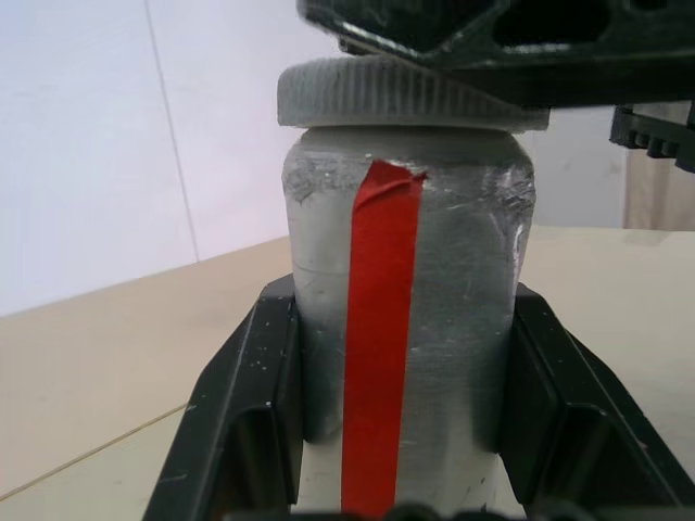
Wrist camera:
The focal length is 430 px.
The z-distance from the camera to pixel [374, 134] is 6.3 cm.
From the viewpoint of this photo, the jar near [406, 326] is 6.5 cm away.
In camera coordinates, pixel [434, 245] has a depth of 6.1 cm.
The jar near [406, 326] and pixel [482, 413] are 2.3 cm apart.
